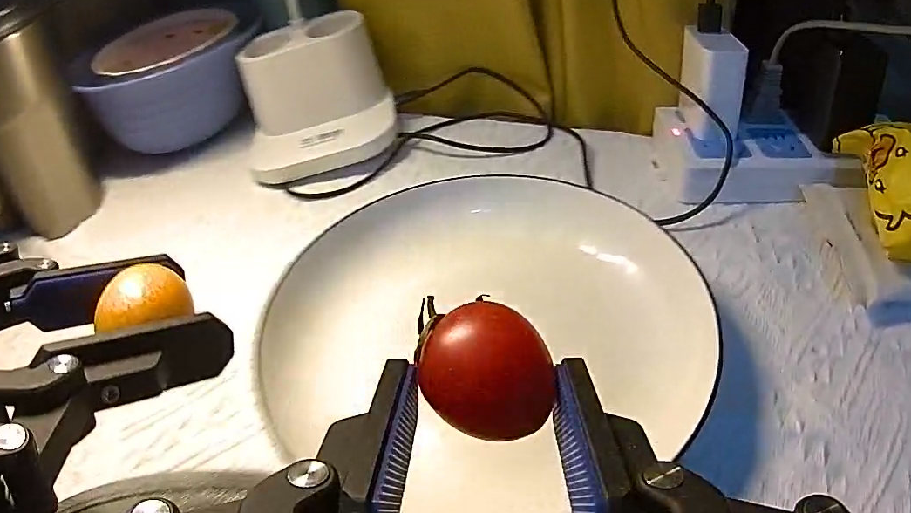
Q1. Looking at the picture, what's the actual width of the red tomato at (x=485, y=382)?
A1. 31 mm, roughly.

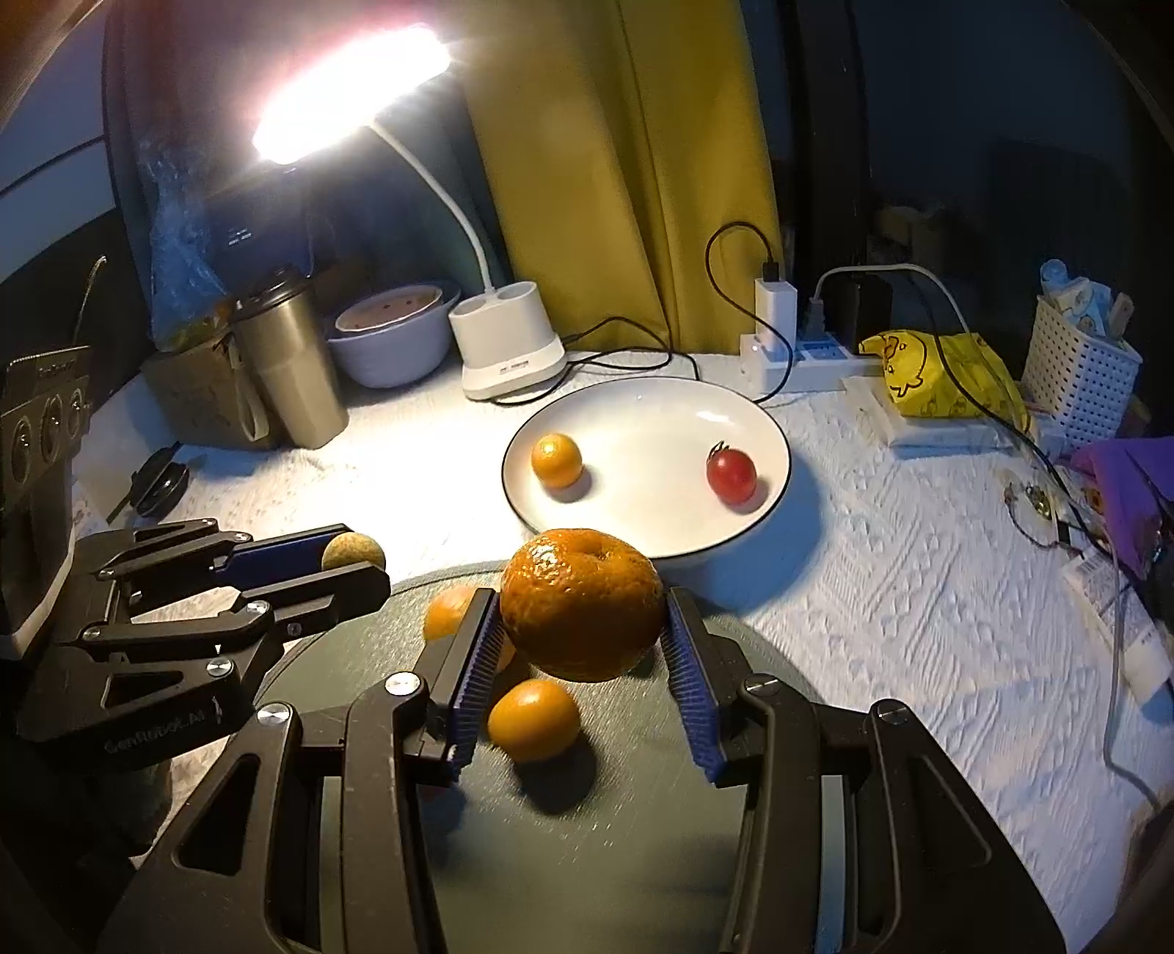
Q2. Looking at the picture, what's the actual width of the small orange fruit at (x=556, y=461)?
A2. 31 mm, roughly.

